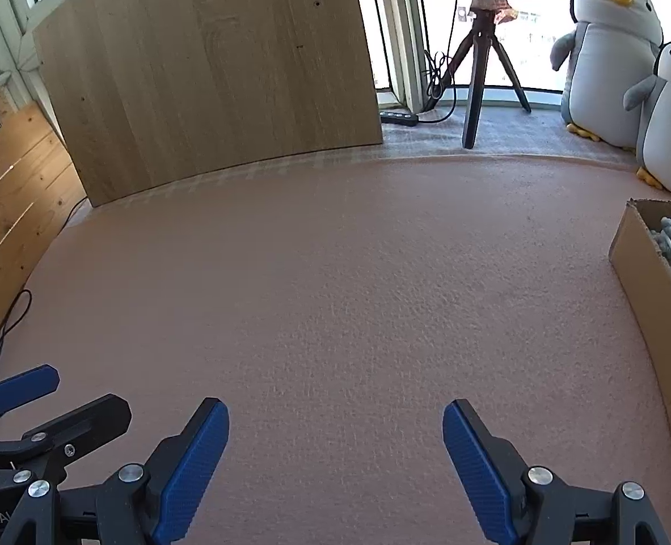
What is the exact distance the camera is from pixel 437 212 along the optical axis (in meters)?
0.329

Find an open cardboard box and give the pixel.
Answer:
[656,349]

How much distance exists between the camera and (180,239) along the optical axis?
0.396 metres

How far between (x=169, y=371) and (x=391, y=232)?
0.235 m

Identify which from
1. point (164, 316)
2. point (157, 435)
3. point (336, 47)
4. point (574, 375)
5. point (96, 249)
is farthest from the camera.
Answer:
point (96, 249)

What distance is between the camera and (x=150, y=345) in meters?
0.290

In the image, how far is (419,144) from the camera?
434 mm

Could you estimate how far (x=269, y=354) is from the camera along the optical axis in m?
0.258

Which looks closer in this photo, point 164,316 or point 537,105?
point 164,316

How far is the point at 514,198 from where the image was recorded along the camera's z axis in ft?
1.072

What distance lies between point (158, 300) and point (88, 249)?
0.253 m

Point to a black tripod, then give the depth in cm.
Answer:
(480,71), 36.9 cm

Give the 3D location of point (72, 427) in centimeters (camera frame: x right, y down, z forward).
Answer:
(-10.4, 5.8, 9.9)

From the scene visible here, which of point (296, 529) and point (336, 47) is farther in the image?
point (336, 47)

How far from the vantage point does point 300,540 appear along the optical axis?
16.0cm

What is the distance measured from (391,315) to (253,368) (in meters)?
0.112

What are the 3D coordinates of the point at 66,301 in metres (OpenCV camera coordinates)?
(-0.371, 0.029, 0.377)

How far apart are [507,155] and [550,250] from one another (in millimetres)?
170

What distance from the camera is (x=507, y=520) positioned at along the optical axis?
0.055 metres
